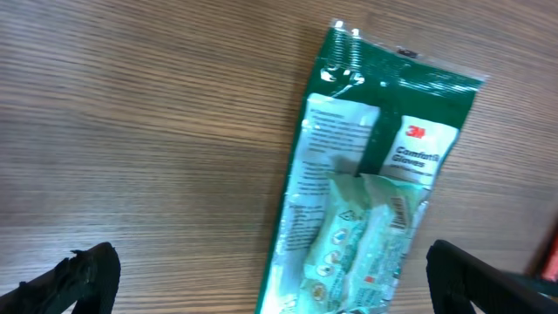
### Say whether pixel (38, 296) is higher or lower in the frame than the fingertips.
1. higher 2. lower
2. lower

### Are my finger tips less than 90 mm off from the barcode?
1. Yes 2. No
2. No

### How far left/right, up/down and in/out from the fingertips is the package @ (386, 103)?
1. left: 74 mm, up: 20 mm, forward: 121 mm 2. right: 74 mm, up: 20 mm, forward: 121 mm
2. right: 74 mm, up: 20 mm, forward: 121 mm

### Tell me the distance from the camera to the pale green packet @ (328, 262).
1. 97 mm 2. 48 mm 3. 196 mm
3. 196 mm

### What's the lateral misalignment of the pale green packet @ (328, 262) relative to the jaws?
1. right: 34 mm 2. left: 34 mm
1. right: 34 mm

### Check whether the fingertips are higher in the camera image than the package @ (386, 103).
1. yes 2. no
2. no

